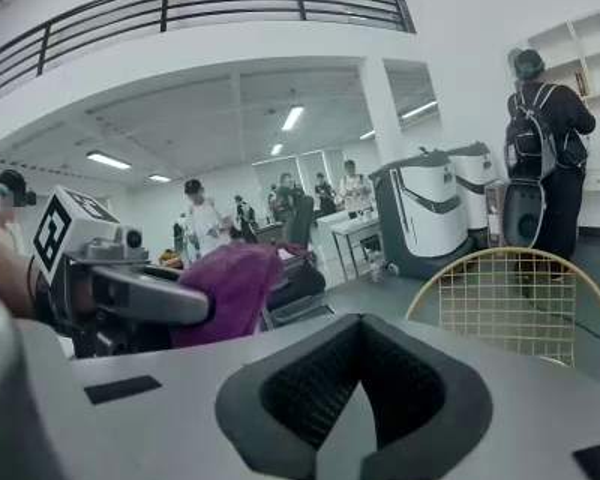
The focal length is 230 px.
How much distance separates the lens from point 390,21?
2.25m

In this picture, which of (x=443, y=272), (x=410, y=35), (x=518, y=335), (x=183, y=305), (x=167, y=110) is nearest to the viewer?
(x=183, y=305)

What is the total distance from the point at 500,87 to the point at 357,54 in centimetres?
166.8

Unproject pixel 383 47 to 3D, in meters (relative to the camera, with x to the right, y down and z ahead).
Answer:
(0.914, -2.403, 2.074)

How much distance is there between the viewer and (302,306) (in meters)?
2.17

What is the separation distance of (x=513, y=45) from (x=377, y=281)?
2.75 m

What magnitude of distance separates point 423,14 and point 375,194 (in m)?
2.78

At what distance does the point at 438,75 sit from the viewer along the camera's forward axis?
6.894 feet

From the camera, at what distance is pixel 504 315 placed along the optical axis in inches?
41.30

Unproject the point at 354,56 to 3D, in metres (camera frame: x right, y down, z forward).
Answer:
(0.525, -2.113, 2.047)

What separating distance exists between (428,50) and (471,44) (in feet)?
2.65

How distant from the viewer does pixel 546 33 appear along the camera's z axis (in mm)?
645

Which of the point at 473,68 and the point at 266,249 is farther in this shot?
the point at 473,68

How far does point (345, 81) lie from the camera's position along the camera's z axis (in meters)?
3.24

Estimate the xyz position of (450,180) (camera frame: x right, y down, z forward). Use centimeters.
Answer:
(127.2, -48.7, 159.6)

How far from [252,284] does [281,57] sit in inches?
101.88

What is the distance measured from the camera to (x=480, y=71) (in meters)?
1.49

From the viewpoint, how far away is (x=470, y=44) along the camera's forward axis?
144.5cm

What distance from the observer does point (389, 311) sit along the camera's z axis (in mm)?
1636

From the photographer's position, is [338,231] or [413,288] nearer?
[413,288]

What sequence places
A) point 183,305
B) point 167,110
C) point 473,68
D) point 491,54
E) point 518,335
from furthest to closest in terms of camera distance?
point 167,110 → point 473,68 → point 491,54 → point 518,335 → point 183,305

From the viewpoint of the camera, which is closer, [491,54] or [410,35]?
[491,54]

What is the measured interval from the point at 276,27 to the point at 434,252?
275.7 centimetres
